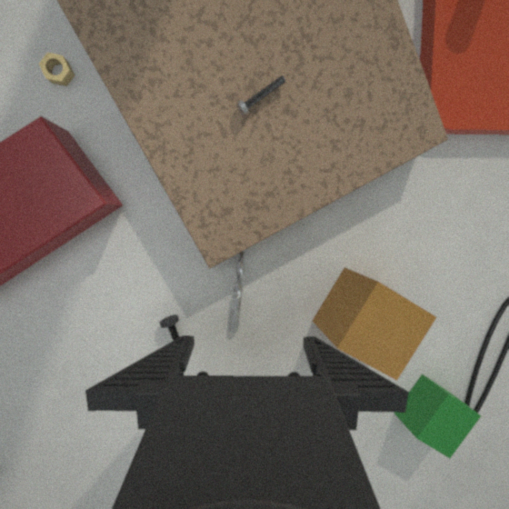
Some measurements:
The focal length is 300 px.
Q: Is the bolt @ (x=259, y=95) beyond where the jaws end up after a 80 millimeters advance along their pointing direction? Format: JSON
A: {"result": false}
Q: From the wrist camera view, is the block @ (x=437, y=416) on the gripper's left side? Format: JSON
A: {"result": false}
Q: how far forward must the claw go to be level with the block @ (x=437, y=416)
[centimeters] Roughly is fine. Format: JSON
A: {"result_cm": 6}
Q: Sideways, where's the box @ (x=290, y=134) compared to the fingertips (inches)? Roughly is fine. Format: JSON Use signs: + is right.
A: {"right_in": 1}
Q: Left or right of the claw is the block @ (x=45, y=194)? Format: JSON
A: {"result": "left"}
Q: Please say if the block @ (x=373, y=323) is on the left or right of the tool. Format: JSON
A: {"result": "right"}
